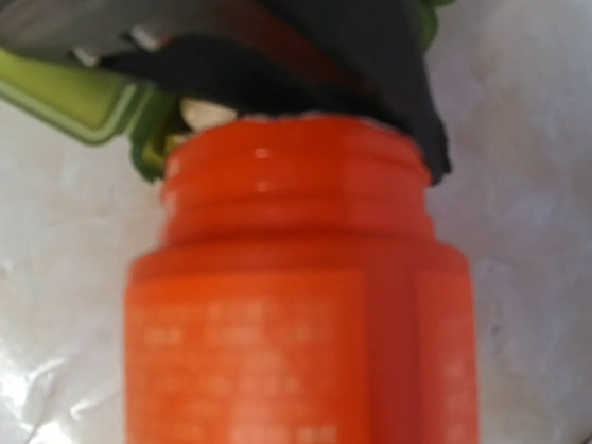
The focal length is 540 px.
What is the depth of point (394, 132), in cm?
7.3
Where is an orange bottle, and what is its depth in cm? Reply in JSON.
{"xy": [300, 312], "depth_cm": 5.5}
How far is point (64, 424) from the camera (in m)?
0.12
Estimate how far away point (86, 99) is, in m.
0.09
